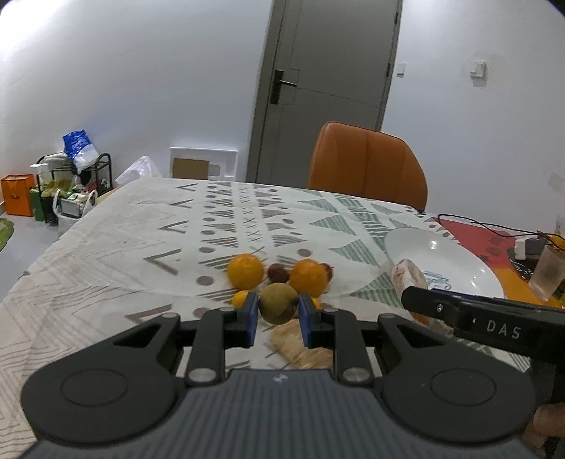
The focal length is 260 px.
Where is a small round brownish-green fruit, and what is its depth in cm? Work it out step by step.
Location: (277, 298)
Edge pixels: (276, 324), (279, 283)
Size in the image = sqrt((279 - 276)^2 + (324 - 283)^2) = 41 px
True size ≈ 2.3 cm
Distance = focal length * true size / size in the image = 260 * 2.3 / 41 = 14.6 cm
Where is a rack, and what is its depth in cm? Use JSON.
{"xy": [105, 160], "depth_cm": 151.1}
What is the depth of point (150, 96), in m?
1.41
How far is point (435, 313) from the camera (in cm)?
13.7
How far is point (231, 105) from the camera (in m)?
1.53
